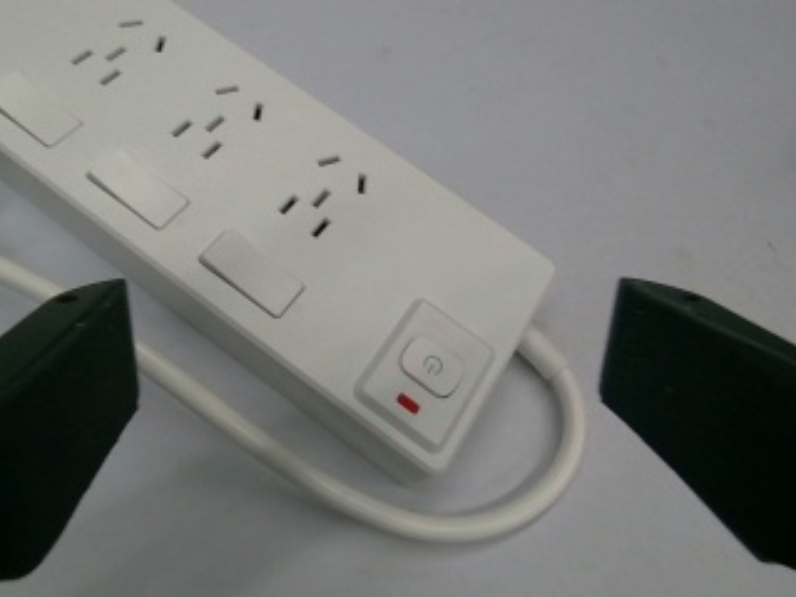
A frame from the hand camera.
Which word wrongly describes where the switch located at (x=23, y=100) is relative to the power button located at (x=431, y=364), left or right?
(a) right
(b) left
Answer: a
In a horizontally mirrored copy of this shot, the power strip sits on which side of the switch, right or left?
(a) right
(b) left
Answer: b
